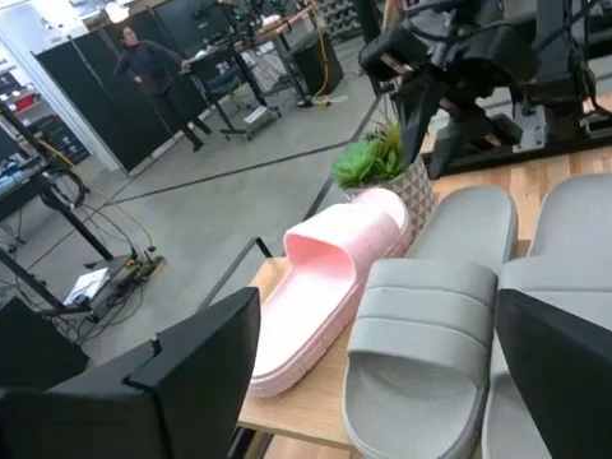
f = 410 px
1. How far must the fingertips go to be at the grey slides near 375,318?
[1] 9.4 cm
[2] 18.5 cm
[2] 18.5 cm
